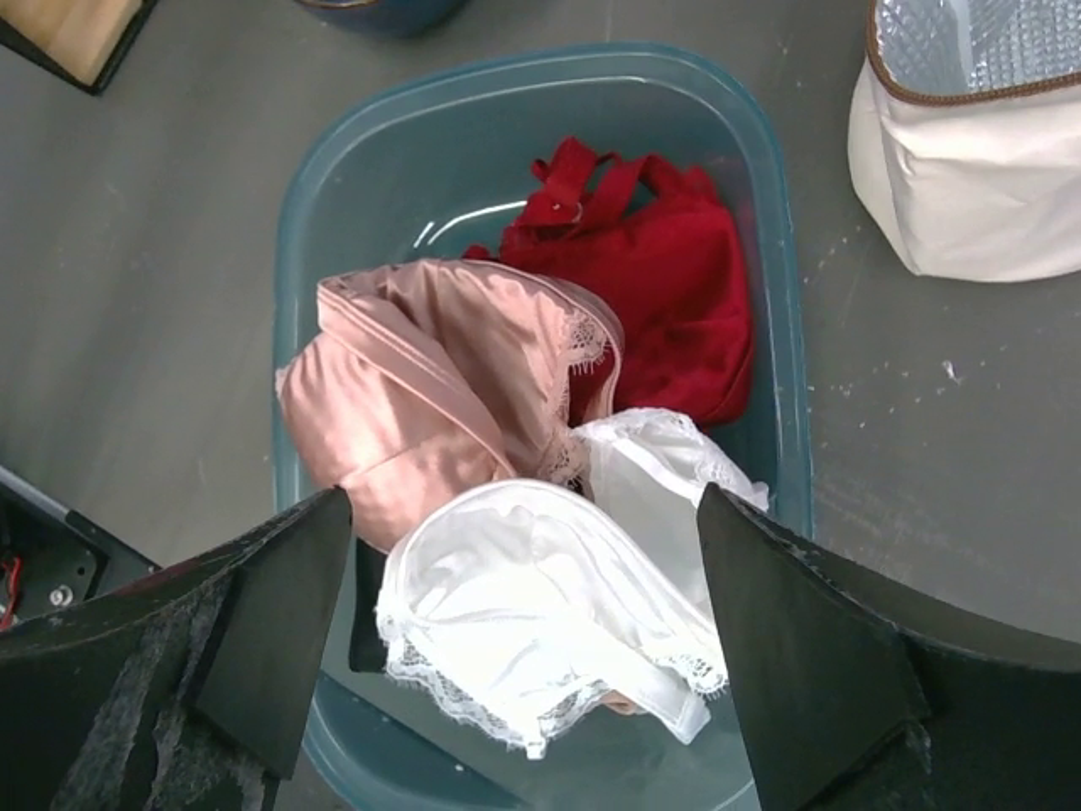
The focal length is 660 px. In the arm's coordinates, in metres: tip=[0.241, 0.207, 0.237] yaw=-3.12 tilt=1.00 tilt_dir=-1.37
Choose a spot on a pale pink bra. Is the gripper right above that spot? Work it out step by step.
Pale pink bra: at (424, 406)
Going straight down, the gripper lands at: (603, 491)
Gap right in the image: about -0.076 m
Gap up in the image: about 0.036 m
Image right, in the arm's axes = (cos(yaw), sin(yaw)) = (cos(-3.12), sin(-3.12)) = (-1.000, -0.022)
Image up, in the arm's axes = (-sin(yaw), cos(yaw)) = (0.022, -1.000)
Move = gap right * image right + gap up * image up = -0.076 * (-1.000, -0.022) + 0.036 * (0.022, -1.000) = (0.077, -0.034) m
Goal = tip + move = (0.241, 0.207) + (0.077, -0.034) = (0.318, 0.173) m
Length of the move = sqrt(0.077^2 + (-0.034)^2) = 0.084 m
Lined up (within 0.02 m)? 0.084 >= 0.02, so no
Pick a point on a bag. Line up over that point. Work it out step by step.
Bag: at (972, 169)
Going straight down, the gripper lands at: (603, 491)
Gap right in the image: about 0.135 m
Gap up in the image: about 0.115 m
Image right, in the arm's axes = (cos(yaw), sin(yaw)) = (cos(-3.12), sin(-3.12)) = (-1.000, -0.022)
Image up, in the arm's axes = (-sin(yaw), cos(yaw)) = (0.022, -1.000)
Move = gap right * image right + gap up * image up = 0.135 * (-1.000, -0.022) + 0.115 * (0.022, -1.000) = (-0.132, -0.118) m
Goal = tip + move = (0.241, 0.207) + (-0.132, -0.118) = (0.109, 0.089) m
Length of the move = sqrt((-0.132)^2 + (-0.118)^2) = 0.177 m
Lined up before moving (within 0.02 m)? 0.177 >= 0.02, so no
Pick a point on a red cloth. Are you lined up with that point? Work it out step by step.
Red cloth: at (669, 298)
Going straight down, the gripper lands at: (603, 491)
Gap right in the image: about 0.023 m
Gap up in the image: about 0.095 m
Image right, in the arm's axes = (cos(yaw), sin(yaw)) = (cos(-3.12), sin(-3.12)) = (-1.000, -0.022)
Image up, in the arm's axes = (-sin(yaw), cos(yaw)) = (0.022, -1.000)
Move = gap right * image right + gap up * image up = 0.023 * (-1.000, -0.022) + 0.095 * (0.022, -1.000) = (-0.021, -0.096) m
Goal = tip + move = (0.241, 0.207) + (-0.021, -0.096) = (0.220, 0.111) m
Length of the move = sqrt((-0.021)^2 + (-0.096)^2) = 0.098 m
Lined up (within 0.02 m)? 0.098 >= 0.02, so no
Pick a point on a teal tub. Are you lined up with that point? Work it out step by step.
Teal tub: at (786, 338)
Going straight down, the gripper lands at: (603, 491)
Gap right in the image: about 0.073 m
Gap up in the image: about 0.063 m
Image right, in the arm's axes = (cos(yaw), sin(yaw)) = (cos(-3.12), sin(-3.12)) = (-1.000, -0.022)
Image up, in the arm's axes = (-sin(yaw), cos(yaw)) = (0.022, -1.000)
Move = gap right * image right + gap up * image up = 0.073 * (-1.000, -0.022) + 0.063 * (0.022, -1.000) = (-0.072, -0.065) m
Goal = tip + move = (0.241, 0.207) + (-0.072, -0.065) = (0.169, 0.142) m
Length of the move = sqrt((-0.072)^2 + (-0.065)^2) = 0.097 m
Lined up (within 0.02 m)? 0.097 >= 0.02, so no
